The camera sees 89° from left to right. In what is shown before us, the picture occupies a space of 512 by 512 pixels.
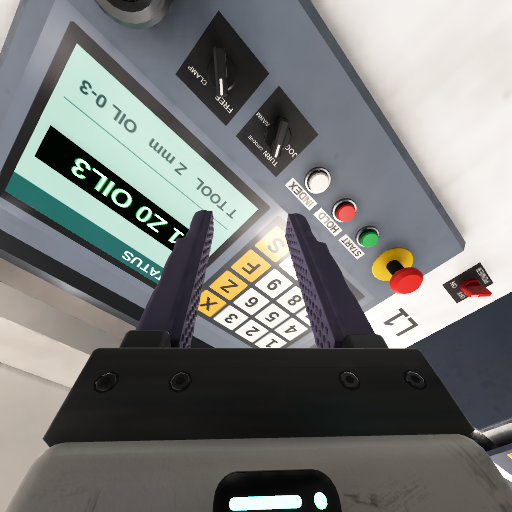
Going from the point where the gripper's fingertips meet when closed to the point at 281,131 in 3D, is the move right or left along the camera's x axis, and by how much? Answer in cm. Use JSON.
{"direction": "right", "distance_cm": 2.7}

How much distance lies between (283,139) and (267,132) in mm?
24

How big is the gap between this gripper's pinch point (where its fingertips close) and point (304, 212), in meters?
0.16

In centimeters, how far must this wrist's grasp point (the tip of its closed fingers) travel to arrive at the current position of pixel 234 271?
19.2

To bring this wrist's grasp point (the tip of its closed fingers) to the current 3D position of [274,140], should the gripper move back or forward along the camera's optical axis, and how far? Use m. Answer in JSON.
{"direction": "forward", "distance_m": 0.078}

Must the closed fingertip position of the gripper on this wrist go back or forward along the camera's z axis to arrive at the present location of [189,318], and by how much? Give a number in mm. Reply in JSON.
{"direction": "back", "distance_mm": 79}

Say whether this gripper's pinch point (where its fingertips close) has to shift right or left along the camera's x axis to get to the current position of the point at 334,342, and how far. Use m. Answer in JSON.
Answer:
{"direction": "right", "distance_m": 0.028}

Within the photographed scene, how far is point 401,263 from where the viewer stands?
1.165 ft

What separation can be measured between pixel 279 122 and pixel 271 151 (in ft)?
0.09

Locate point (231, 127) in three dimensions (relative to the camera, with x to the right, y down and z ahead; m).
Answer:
(-0.024, -0.128, 0.257)

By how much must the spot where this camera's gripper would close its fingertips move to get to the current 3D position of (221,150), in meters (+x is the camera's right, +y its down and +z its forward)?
(-0.032, -0.089, 0.101)

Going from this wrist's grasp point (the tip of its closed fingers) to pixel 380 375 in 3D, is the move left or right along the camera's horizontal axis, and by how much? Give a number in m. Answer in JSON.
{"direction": "right", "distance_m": 0.032}

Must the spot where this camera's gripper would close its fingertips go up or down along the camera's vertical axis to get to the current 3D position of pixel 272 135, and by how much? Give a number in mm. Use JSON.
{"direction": "up", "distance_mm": 98}

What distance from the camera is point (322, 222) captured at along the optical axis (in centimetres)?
31.8

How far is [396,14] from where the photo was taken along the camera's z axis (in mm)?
233

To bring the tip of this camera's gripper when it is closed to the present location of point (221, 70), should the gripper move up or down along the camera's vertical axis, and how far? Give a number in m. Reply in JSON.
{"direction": "up", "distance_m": 0.130}

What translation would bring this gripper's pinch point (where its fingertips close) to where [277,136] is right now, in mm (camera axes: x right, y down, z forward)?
(24, -90, 71)

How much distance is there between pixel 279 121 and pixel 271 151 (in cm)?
2.7

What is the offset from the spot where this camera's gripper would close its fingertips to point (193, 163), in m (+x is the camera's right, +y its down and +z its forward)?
(-0.063, -0.077, 0.107)

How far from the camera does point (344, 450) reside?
45 millimetres
